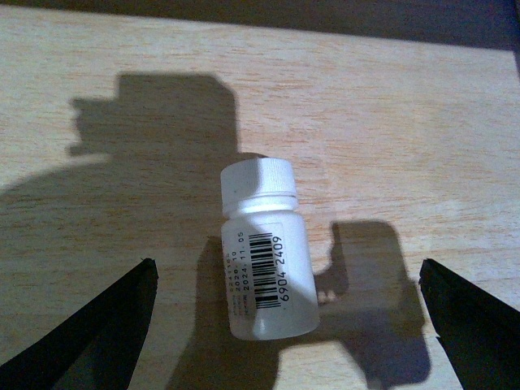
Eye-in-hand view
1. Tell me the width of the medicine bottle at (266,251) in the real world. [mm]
Around 27 millimeters across.
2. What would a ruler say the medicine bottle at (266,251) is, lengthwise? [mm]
It measures roughly 54 millimeters.
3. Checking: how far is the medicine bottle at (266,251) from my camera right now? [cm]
10 centimeters from the camera.
